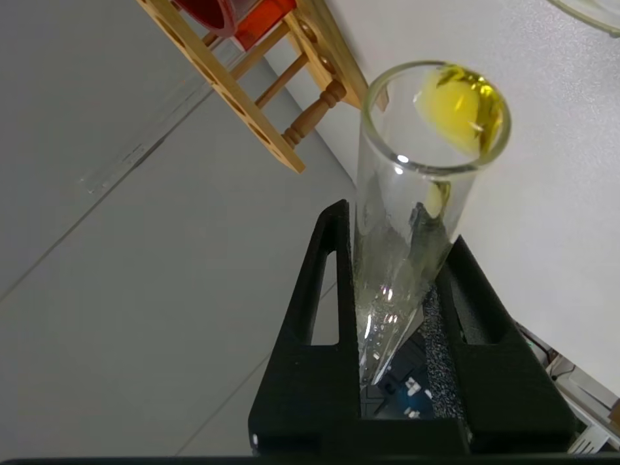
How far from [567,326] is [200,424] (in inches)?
25.31

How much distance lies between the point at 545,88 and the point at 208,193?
0.46m

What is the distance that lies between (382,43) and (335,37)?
0.05 meters

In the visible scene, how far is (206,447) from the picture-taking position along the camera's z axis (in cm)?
82.7

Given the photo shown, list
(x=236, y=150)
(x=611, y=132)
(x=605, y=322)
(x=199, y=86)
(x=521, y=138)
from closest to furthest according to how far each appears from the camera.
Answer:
(x=611, y=132) → (x=521, y=138) → (x=605, y=322) → (x=199, y=86) → (x=236, y=150)

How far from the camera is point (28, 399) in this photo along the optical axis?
0.58m

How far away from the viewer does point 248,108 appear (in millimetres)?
282

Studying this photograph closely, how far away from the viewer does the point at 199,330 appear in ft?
2.20

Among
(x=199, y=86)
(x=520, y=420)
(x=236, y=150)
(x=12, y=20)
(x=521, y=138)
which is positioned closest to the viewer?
(x=520, y=420)

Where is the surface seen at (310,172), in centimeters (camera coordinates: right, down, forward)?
(0.3, -9.0, 64.1)

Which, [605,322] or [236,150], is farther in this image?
[236,150]

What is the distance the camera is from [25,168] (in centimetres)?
44.6

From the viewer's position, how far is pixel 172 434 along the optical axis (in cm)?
76.0

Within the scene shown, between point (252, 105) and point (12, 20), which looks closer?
point (252, 105)

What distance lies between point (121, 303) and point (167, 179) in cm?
18.2

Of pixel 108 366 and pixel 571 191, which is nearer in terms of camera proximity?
pixel 571 191

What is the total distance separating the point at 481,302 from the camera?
91 mm

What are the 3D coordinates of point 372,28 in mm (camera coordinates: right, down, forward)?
(38, -124, 252)

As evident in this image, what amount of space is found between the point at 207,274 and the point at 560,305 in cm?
45.9

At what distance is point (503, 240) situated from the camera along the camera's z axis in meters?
0.36

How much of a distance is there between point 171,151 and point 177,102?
0.192 feet

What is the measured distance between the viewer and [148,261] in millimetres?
571

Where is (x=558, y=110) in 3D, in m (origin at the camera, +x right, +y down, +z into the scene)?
(0.111, -0.055, 0.177)
